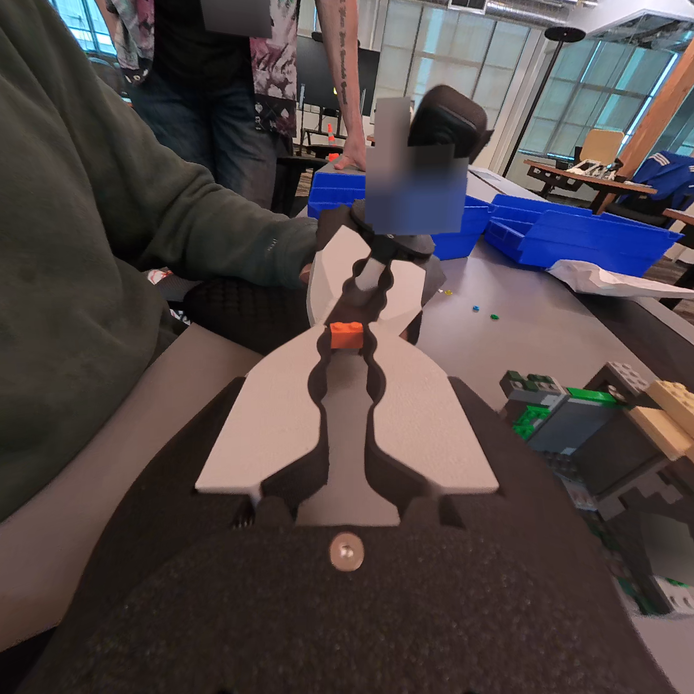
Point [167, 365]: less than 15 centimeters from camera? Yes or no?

no

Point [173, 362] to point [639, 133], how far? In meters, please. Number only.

5.105

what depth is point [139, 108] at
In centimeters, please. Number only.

76.2

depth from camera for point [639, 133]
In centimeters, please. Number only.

322.9

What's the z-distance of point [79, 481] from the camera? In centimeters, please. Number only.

17.7

